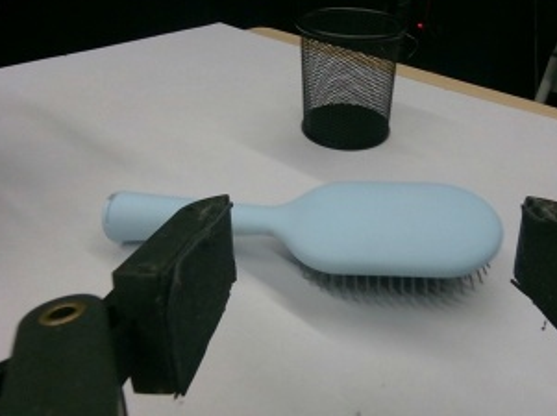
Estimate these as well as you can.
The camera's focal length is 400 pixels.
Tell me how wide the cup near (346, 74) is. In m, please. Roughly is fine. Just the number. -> 0.07
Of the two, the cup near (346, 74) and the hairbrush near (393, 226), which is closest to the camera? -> hairbrush
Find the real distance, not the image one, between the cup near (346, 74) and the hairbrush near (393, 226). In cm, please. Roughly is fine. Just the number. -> 15
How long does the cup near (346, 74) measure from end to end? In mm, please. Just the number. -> 126
